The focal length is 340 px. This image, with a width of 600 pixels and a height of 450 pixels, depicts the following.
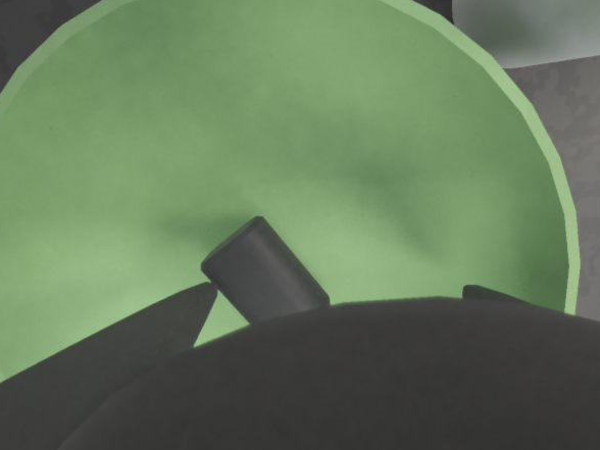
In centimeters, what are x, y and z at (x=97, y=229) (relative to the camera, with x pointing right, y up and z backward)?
(-7.7, -0.2, -12.9)

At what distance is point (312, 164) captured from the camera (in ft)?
0.435

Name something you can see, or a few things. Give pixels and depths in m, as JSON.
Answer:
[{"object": "charger", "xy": [262, 275], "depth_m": 0.119}, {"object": "bowl", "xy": [248, 134], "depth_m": 0.128}]

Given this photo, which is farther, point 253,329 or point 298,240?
point 298,240

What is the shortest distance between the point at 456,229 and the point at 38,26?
0.172 meters

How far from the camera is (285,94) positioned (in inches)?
4.58

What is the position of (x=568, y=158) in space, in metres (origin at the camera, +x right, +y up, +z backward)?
(0.106, 0.026, -0.133)

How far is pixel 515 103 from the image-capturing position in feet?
0.280

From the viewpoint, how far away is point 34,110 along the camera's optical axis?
0.314ft

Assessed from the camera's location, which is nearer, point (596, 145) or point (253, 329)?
point (253, 329)

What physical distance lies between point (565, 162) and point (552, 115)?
2.0 cm

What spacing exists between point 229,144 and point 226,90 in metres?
0.021

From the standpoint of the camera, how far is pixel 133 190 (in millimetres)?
130

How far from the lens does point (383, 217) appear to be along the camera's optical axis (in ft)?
0.448

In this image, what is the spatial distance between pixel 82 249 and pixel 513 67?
174mm

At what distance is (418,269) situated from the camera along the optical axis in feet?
0.450

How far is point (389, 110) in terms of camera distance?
11.2cm
